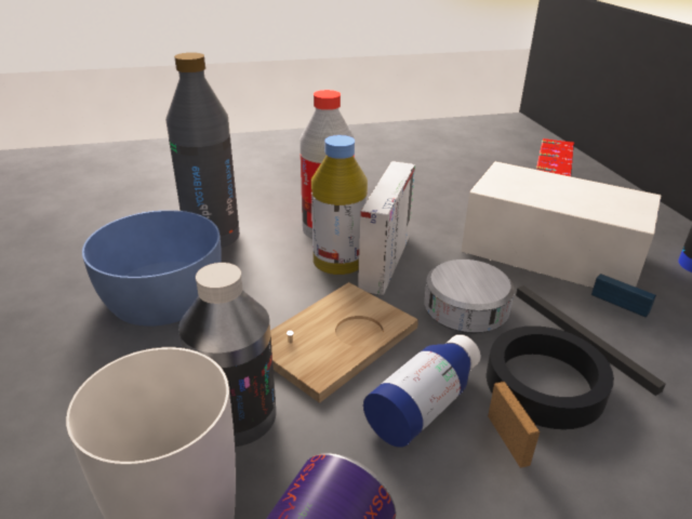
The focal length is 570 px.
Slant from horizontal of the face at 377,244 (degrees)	90
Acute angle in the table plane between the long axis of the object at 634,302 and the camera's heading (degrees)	48
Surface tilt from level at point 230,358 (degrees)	90
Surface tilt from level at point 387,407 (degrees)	89
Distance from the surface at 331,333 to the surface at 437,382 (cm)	12.8
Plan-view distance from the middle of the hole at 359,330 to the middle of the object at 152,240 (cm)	21.3
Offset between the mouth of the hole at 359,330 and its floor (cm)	0.4
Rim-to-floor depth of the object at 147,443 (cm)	10.9
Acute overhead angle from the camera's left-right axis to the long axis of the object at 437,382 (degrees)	47
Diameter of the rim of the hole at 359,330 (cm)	4.5
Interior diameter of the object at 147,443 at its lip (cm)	8.4
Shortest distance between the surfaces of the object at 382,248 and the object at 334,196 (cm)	0.8
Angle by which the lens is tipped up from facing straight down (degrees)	58
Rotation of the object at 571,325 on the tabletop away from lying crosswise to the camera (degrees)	60
